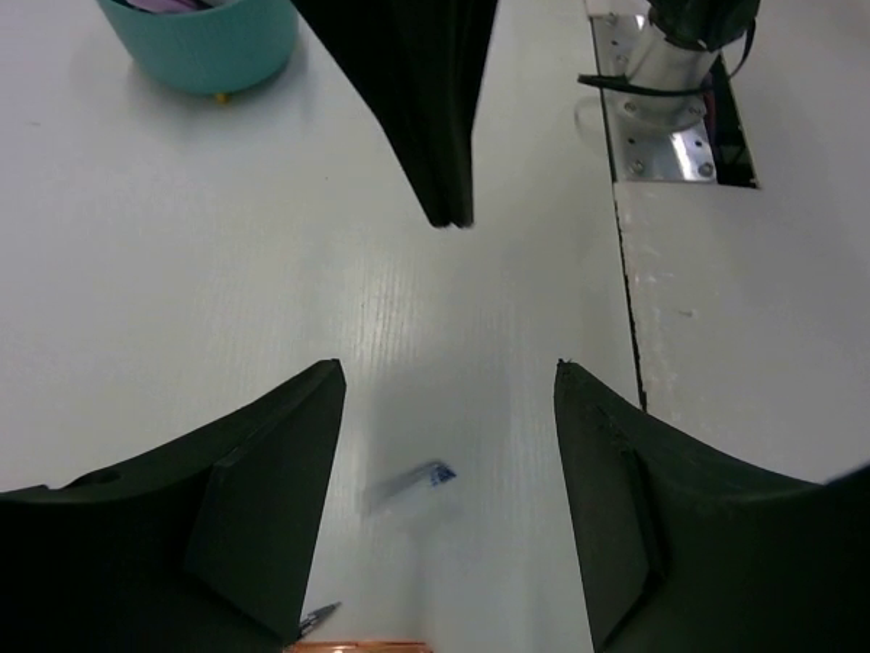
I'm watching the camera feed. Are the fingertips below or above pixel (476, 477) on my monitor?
In the image, the fingertips are above pixel (476, 477).

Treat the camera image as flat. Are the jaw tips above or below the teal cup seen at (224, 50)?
The jaw tips appear below the teal cup seen at (224, 50) in the camera image.

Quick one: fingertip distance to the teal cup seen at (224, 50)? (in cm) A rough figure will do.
The gap from the gripper tips to the teal cup seen at (224, 50) is around 40 cm.

